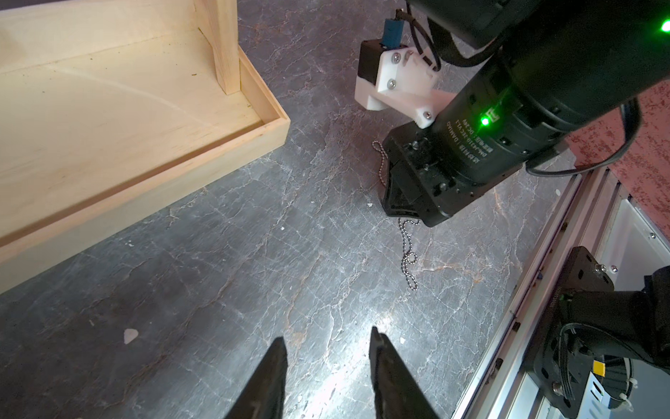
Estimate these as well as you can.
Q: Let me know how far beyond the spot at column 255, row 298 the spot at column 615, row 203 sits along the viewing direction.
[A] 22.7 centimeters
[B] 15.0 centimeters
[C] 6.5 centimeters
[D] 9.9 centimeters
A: [A] 22.7 centimeters
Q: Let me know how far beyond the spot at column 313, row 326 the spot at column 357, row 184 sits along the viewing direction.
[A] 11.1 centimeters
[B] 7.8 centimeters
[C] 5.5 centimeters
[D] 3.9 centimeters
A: [C] 5.5 centimeters
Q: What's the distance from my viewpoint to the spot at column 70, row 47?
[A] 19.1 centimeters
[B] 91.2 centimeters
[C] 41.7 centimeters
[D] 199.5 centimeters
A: [A] 19.1 centimeters
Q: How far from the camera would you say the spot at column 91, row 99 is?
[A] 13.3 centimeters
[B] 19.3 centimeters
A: [B] 19.3 centimeters
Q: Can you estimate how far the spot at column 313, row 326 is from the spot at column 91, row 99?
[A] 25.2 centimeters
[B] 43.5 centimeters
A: [A] 25.2 centimeters
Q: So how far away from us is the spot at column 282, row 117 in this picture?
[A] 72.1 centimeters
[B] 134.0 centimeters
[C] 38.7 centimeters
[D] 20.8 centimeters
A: [D] 20.8 centimeters
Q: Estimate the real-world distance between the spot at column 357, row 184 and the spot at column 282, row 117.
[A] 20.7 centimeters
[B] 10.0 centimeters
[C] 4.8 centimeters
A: [B] 10.0 centimeters
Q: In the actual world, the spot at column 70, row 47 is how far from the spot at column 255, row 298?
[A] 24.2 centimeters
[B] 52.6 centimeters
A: [A] 24.2 centimeters
